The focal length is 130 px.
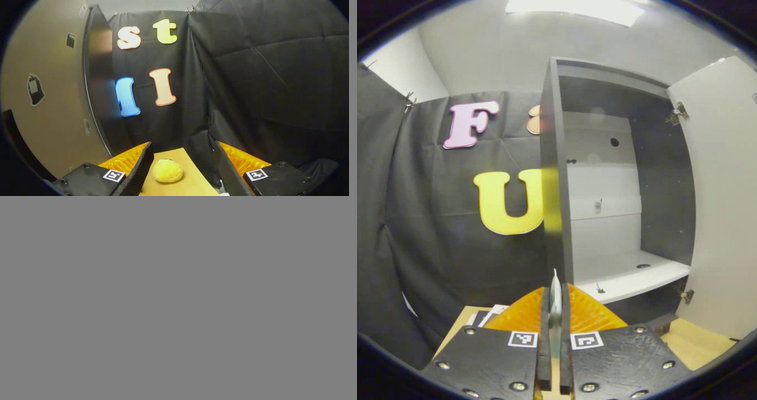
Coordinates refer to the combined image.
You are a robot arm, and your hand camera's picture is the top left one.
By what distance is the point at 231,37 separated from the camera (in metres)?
0.483

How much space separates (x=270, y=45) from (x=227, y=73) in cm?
31.4

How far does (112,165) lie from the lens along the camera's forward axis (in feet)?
0.289

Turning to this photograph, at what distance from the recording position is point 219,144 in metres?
0.129

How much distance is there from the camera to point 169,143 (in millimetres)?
935

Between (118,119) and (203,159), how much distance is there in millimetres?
772

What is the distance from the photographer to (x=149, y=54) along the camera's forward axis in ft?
2.792

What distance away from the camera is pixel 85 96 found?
28.2 centimetres

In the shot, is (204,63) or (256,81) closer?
(256,81)

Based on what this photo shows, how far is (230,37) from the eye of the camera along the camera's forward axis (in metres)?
0.489

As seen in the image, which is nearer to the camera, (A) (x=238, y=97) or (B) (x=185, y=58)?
(A) (x=238, y=97)

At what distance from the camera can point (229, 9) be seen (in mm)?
416

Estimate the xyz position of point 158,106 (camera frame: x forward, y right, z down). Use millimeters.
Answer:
(898, -116, 69)

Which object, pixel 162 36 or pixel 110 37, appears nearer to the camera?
pixel 110 37

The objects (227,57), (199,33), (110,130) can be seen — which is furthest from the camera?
(199,33)

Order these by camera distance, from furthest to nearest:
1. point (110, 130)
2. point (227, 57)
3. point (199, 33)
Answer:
point (199, 33), point (227, 57), point (110, 130)

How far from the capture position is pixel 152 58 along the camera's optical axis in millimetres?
862

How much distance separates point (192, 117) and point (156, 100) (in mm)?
304

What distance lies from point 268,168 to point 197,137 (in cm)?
93.6

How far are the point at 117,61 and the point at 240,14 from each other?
81.3 cm

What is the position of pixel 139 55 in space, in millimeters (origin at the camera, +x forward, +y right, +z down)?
(829, -258, -345)

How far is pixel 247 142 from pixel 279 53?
541 millimetres

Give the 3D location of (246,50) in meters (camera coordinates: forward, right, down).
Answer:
(0.418, 0.301, -0.227)
